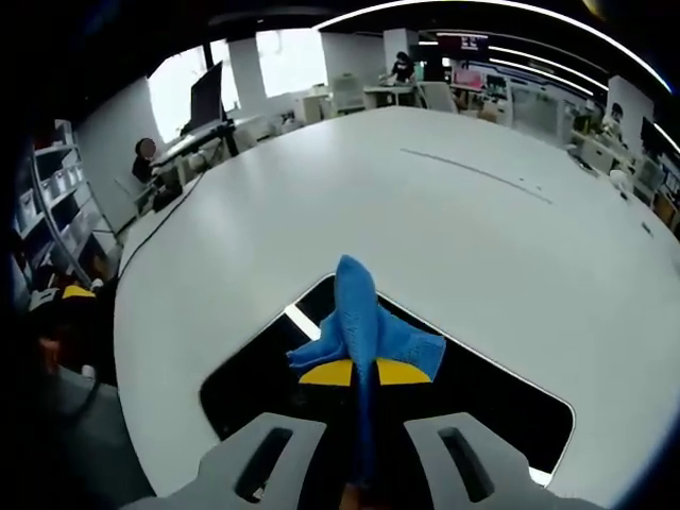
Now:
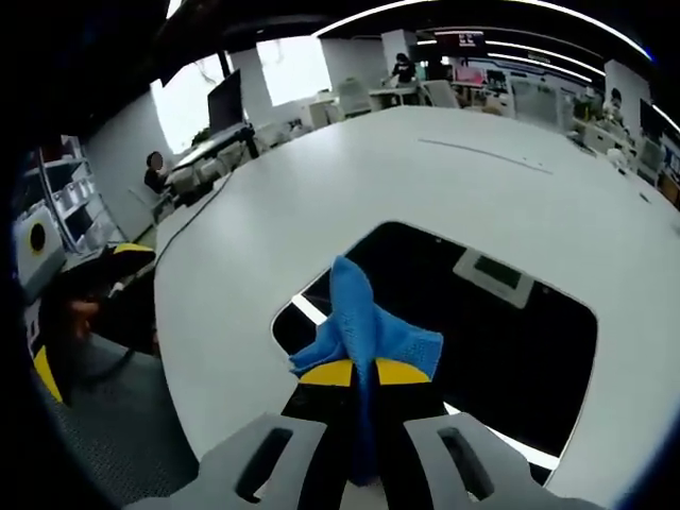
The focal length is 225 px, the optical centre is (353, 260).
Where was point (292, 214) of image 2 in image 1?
[245, 242]
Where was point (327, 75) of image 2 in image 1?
[324, 70]
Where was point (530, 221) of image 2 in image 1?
[522, 274]
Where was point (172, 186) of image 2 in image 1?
[158, 177]
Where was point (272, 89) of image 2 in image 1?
[267, 81]
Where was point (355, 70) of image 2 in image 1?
[353, 66]
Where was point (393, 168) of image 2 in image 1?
[367, 187]
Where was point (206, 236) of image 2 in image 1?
[165, 255]
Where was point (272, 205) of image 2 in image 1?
[229, 226]
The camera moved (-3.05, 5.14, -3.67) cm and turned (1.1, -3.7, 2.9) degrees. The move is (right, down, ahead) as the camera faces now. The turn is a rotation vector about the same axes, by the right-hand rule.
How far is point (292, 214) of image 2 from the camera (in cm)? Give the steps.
In image 1: (245, 242)
Lens distortion: too large to triangulate
Depth ≈ 28.5 cm
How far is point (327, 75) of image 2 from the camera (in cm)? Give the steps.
In image 1: (324, 70)
Lens distortion: too large to triangulate
Depth ≈ 404.0 cm
